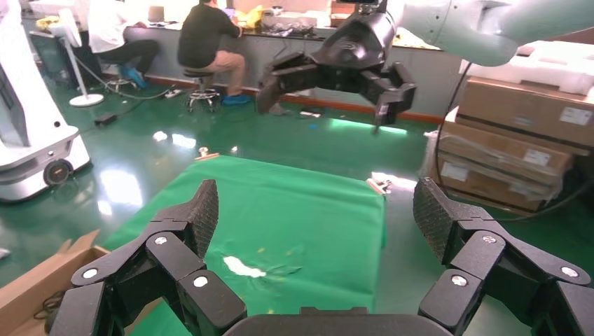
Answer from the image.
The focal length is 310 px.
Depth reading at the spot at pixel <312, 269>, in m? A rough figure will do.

roughly 0.6m

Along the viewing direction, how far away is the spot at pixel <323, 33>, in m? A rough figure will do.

roughly 3.1m

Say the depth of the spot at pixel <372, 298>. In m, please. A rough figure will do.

roughly 0.6m

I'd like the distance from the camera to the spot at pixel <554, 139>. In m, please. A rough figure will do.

roughly 1.6m

